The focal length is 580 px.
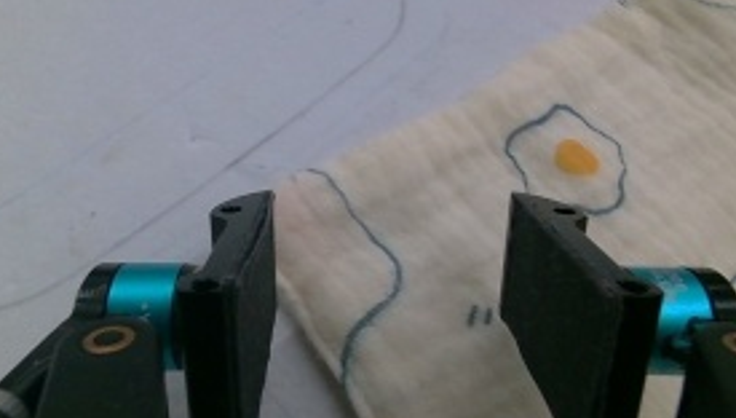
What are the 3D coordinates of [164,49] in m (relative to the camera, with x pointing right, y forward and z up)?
(-0.052, 0.146, 0.041)

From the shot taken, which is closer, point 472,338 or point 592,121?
point 472,338

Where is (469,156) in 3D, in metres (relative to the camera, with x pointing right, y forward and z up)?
(0.021, 0.124, 0.011)

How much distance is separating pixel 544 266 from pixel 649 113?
7.5 centimetres

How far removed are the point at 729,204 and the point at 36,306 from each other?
144 mm

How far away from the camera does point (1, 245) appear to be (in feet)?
0.381

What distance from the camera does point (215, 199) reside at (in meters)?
0.126

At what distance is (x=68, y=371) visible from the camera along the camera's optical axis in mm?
60

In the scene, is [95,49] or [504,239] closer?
[504,239]

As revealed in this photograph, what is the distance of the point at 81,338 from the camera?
65 millimetres

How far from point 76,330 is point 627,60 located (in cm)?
14.4

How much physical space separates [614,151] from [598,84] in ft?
0.075

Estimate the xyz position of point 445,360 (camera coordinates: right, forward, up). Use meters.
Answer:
(0.013, 0.096, -0.025)

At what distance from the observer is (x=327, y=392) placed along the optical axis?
0.108m

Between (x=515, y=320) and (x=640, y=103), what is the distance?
0.253 ft

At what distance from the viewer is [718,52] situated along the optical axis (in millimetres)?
155

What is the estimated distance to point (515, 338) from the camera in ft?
0.313

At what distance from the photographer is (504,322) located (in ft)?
0.328

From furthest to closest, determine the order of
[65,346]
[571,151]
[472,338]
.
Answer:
[571,151], [472,338], [65,346]

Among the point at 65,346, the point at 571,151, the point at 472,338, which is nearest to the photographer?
the point at 65,346

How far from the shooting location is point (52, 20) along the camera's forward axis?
148 mm

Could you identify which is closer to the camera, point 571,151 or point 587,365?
point 587,365

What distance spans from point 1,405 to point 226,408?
0.080 feet
